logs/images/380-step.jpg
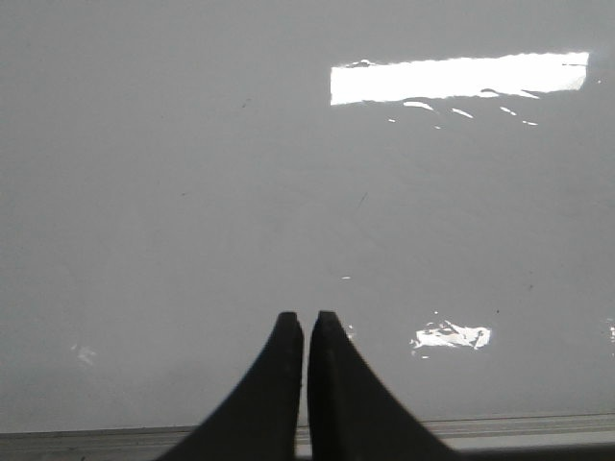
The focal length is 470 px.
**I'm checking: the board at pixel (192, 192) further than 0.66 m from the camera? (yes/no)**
No

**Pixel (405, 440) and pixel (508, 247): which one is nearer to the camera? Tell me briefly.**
Closer: pixel (405, 440)

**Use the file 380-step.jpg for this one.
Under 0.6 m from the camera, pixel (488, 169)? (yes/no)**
Yes

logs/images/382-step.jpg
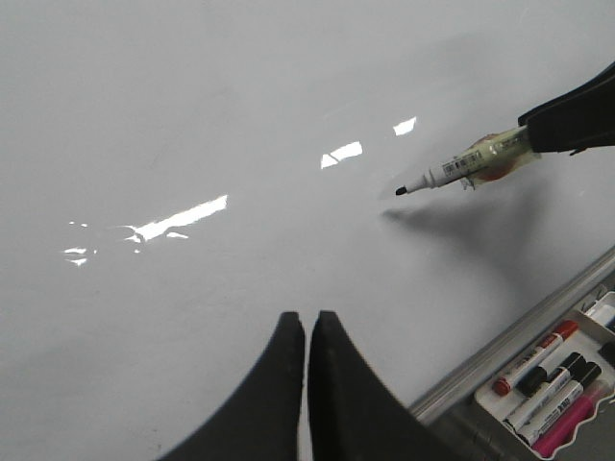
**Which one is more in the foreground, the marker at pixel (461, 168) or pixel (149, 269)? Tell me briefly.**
Looks like pixel (149, 269).

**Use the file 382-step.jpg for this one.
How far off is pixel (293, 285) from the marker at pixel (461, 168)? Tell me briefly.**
Best guess: 0.124 m.

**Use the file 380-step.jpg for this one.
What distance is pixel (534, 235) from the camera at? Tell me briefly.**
That's 0.282 m.

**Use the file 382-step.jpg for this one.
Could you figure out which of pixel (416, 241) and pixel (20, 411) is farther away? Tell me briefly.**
The farther one is pixel (416, 241).

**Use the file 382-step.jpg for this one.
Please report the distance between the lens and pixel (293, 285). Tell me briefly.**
The camera is 0.273 m from pixel (293, 285).

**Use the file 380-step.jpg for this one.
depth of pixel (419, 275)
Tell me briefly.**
Somewhere near 0.274 m.

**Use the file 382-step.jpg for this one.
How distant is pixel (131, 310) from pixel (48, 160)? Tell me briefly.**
Somewhere around 0.080 m.

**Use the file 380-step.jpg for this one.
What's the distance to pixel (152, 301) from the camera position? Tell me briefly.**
0.268 m.

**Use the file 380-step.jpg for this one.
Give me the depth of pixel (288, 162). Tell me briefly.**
The camera is 0.292 m from pixel (288, 162).

